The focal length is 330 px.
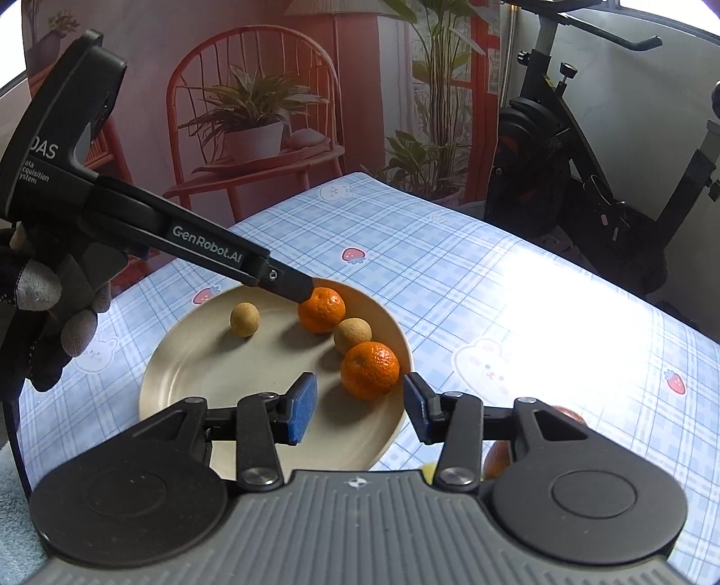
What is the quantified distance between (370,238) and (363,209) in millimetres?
77

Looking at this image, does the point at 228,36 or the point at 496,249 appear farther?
the point at 228,36

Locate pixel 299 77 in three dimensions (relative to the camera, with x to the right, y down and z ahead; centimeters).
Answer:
(-13.4, -50.1, 63.9)

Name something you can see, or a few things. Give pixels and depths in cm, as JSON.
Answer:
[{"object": "bench", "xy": [517, 288], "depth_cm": 29.8}, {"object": "cream plate", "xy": [180, 374], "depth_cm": 23.1}]

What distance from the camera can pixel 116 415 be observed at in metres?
0.21

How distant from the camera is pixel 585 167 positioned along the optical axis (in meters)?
0.73

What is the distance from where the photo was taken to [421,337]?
0.26m

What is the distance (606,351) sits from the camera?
22.9 centimetres

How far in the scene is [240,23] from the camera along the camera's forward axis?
0.51 meters

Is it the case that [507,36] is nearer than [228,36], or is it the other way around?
[228,36]

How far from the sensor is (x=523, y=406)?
0.08m

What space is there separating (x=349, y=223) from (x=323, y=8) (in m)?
0.58

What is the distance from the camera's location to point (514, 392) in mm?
215

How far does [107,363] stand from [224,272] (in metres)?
0.23

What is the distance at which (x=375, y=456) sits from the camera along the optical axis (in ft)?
0.54

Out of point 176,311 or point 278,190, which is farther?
point 278,190

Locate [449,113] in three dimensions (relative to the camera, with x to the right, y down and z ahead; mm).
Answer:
(254, -514, 814)

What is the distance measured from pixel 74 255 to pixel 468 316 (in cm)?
27.9
